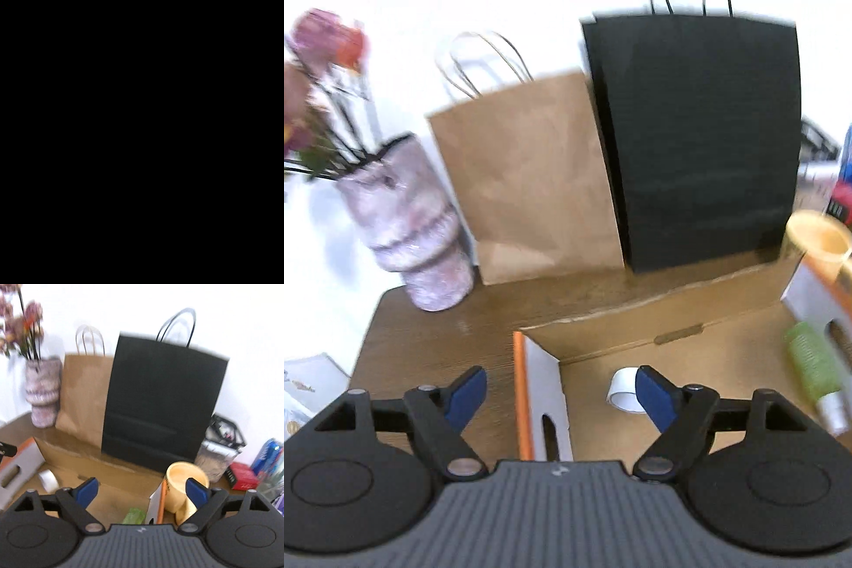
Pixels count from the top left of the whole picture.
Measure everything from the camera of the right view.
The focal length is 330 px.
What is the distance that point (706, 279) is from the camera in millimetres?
414

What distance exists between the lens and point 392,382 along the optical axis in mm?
385

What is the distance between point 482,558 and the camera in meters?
0.034

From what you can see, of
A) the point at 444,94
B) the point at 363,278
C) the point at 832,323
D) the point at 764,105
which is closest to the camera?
the point at 832,323

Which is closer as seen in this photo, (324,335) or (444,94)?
(444,94)

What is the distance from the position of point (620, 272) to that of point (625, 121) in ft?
0.688

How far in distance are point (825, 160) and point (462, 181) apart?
535 millimetres

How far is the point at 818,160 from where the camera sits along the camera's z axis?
34.7 cm

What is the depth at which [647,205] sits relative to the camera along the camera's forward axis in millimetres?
387

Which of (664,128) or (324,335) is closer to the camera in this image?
(664,128)

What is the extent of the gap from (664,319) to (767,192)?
0.238 m

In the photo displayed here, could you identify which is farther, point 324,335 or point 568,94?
point 324,335

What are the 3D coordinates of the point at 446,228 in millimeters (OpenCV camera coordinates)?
(-162, -75, 410)

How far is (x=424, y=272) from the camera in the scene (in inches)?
16.73

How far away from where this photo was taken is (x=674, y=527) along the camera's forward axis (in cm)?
4.0

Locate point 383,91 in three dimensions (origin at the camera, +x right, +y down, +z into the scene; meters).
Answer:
(-0.257, -0.271, 0.343)

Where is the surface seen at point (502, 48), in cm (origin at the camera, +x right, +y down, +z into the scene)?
(-8.1, -30.3, 33.3)

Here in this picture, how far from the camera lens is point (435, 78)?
1.139 ft

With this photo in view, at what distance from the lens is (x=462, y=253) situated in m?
0.476

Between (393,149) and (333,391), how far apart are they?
895mm

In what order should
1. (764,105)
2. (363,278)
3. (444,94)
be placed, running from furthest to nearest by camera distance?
(363,278) > (444,94) > (764,105)

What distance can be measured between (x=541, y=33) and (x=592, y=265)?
0.330 m

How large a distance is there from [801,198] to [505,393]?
494mm
